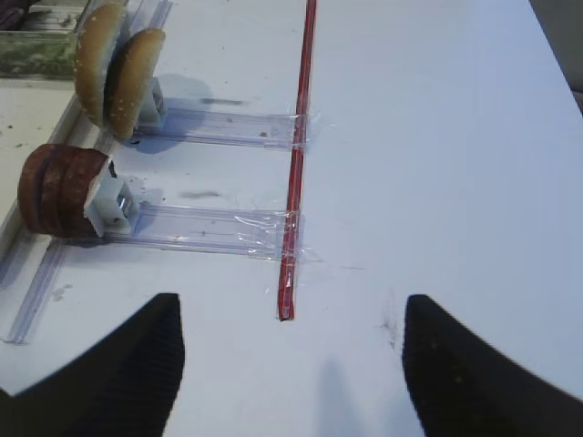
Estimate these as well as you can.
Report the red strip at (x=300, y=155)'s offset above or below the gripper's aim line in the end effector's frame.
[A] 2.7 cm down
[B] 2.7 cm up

A

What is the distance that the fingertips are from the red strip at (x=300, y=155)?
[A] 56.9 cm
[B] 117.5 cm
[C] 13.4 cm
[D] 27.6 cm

D

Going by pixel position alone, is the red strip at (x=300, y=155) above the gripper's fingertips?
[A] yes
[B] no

A

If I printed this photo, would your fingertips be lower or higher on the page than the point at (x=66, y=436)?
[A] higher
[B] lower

A

